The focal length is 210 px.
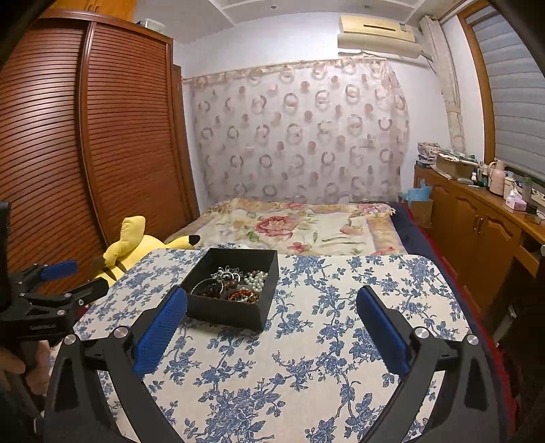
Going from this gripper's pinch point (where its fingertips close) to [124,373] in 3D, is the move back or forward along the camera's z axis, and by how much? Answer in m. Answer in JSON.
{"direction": "back", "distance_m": 0.088}

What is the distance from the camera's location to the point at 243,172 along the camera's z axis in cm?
222.4

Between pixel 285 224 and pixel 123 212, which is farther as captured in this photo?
pixel 285 224

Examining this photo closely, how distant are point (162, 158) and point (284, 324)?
50.02 inches

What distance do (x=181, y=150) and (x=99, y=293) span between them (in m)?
1.430

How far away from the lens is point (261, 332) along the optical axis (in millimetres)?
265

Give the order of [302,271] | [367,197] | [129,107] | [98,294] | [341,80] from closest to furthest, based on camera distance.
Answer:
[98,294]
[302,271]
[129,107]
[341,80]
[367,197]

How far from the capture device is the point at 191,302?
0.270 meters

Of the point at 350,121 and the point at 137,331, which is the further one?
the point at 350,121

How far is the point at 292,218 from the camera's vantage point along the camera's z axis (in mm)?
1333

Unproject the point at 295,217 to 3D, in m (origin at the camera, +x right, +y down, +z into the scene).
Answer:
(0.157, -0.076, 1.340)

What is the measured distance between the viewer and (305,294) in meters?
0.325

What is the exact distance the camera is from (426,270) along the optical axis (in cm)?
31.6

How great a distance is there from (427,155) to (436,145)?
0.265m

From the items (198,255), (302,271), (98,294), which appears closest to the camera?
(98,294)

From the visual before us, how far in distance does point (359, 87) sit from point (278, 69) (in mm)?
834

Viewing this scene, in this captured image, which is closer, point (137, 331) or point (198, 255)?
point (137, 331)

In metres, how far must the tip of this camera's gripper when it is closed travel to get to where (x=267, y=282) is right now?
0.165

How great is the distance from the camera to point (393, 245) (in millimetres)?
910

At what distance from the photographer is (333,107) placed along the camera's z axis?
68.87 inches

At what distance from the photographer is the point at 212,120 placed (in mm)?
2035

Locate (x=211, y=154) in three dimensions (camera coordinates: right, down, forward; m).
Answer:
(-0.683, -0.848, 2.208)

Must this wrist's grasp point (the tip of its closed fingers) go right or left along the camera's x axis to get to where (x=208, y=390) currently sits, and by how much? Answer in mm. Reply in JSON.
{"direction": "left", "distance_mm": 75}

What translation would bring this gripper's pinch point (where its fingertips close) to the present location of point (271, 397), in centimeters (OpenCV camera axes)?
(-0.1, 14.8, 4.7)

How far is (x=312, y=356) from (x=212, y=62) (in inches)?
104.28

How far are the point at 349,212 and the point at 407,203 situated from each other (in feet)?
2.320

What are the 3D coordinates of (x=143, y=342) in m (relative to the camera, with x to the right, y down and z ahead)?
(-0.049, 0.043, 0.061)
